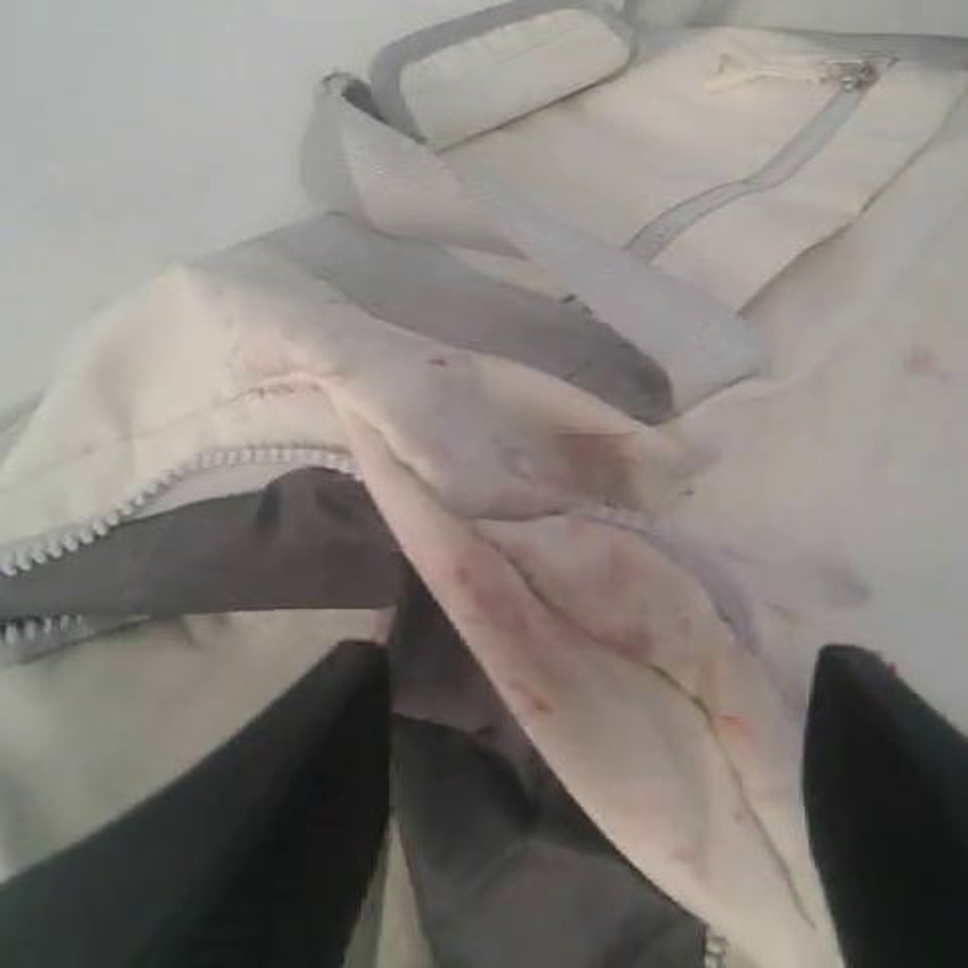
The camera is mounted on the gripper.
how far should the hand go to the side and up or down to be in front of the grey zipper near [854, 79] I'd say 10.7 centimeters right and 6.6 centimeters up.
How far forward until the jaws are level with the grey zipper near [854, 79]? 34.3 centimeters from the fingertips.
